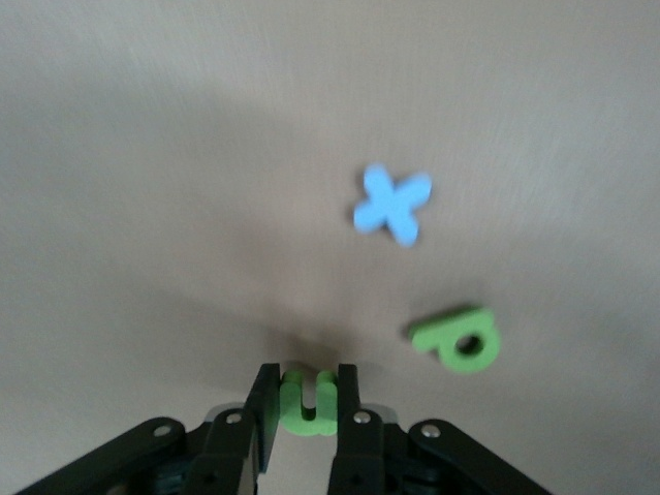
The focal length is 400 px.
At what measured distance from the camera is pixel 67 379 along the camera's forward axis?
166 millimetres

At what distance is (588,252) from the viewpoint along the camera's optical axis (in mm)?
153

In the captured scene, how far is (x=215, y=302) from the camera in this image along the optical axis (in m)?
0.158

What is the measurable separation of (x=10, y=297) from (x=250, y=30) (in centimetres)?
13.9

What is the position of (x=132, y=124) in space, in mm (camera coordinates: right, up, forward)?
(-71, 44, 144)

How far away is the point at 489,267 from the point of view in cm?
15.4

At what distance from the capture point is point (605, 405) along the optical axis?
0.544 feet

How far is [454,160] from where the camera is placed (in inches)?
5.75

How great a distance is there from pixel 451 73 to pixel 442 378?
118mm

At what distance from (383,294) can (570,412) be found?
97 mm

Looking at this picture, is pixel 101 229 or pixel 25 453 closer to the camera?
pixel 101 229

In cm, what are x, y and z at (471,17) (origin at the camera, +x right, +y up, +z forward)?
(4.8, 7.9, 13.6)

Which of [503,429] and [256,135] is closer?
[256,135]

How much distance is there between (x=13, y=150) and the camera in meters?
0.147

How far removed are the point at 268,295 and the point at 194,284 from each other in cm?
2.9

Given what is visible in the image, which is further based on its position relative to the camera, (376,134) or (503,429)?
(503,429)

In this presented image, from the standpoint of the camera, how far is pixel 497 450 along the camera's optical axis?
171 millimetres

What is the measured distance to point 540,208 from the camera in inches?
5.87

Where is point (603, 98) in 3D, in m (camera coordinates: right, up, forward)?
(0.097, 0.053, 0.141)

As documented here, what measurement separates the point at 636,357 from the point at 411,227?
11.1cm

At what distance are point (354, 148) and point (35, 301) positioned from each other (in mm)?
139
